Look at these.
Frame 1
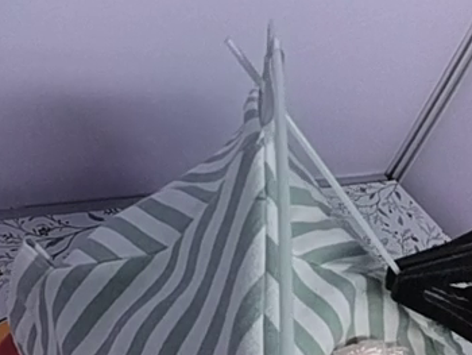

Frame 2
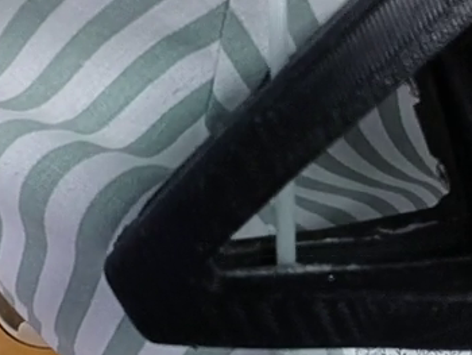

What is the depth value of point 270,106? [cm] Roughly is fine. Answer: 5 centimetres
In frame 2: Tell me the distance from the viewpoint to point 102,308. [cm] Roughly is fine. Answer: 10 centimetres
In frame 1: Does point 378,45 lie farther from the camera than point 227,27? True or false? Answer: true
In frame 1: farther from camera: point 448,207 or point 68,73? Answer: point 448,207
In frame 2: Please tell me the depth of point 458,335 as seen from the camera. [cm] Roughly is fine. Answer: 5 centimetres
